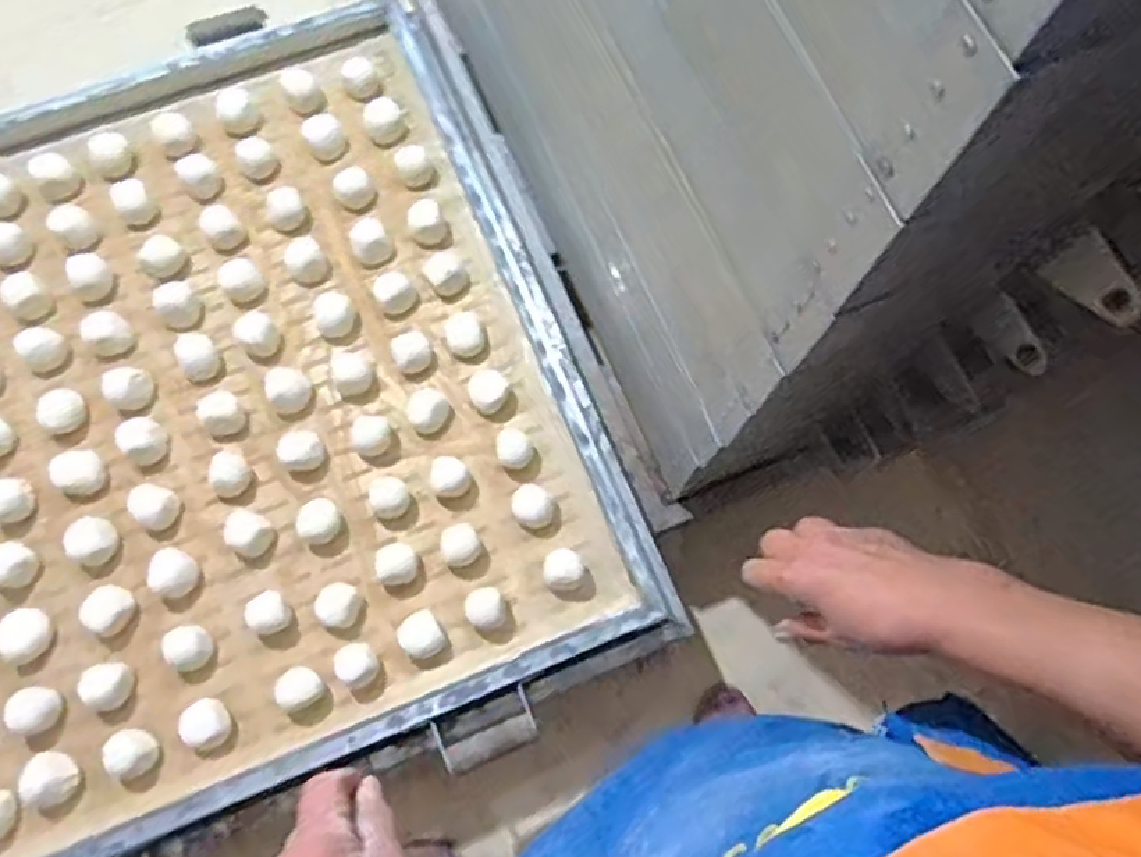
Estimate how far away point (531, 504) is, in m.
0.950
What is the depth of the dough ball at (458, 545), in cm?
94.7
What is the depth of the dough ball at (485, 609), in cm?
93.3
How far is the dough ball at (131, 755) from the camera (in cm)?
85.3
